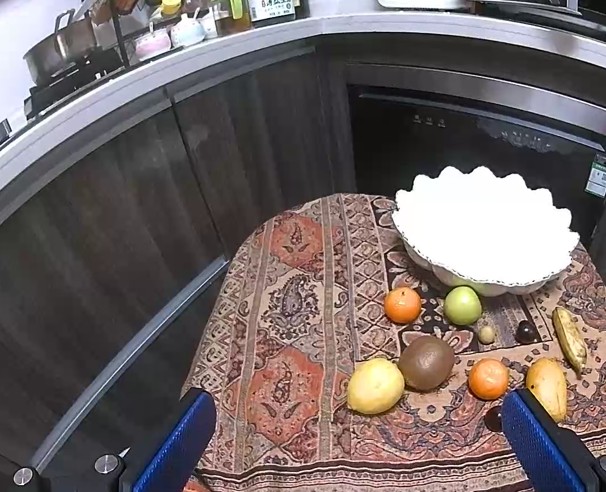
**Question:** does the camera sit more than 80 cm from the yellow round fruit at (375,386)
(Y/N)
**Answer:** N

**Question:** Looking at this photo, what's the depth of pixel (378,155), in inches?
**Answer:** It's roughly 31.8 in from the lens.

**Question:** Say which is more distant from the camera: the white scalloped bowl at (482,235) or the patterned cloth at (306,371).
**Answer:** That would be the white scalloped bowl.

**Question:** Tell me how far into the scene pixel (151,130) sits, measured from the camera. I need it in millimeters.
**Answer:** It's 486 mm away.

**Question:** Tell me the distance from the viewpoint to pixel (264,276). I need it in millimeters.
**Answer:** 541 mm, roughly.

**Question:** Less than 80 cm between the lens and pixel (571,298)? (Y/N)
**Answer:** Y

